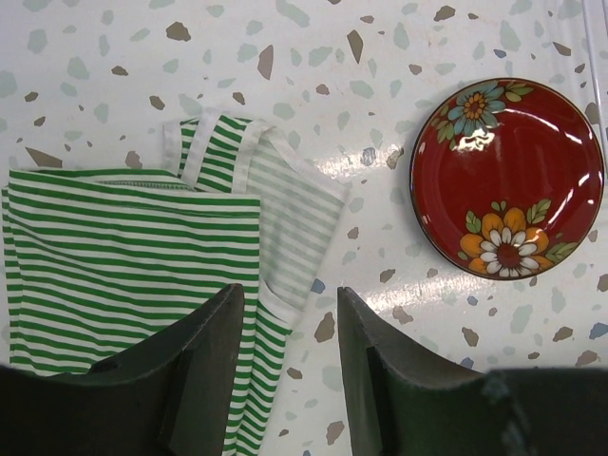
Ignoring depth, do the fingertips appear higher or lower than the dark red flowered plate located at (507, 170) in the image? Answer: lower
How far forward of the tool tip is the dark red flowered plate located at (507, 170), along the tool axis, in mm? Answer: 157 millimetres
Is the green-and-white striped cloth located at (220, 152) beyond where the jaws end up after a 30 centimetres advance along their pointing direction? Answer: no
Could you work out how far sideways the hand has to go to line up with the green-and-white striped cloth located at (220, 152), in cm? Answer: left by 5.8 centimetres
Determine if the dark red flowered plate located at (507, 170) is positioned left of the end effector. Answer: no
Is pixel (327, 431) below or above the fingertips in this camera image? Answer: below
